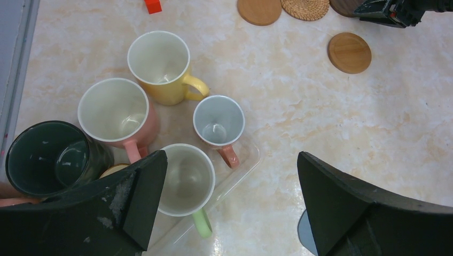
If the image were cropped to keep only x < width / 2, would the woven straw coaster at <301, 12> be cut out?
yes
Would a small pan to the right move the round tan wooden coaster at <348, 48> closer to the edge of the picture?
no
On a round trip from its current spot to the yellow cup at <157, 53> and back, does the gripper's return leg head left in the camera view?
no
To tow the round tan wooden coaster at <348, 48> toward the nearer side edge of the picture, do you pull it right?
yes
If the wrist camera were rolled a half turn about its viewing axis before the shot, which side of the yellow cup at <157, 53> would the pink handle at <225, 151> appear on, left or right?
left
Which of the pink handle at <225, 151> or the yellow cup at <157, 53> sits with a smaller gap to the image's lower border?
the pink handle
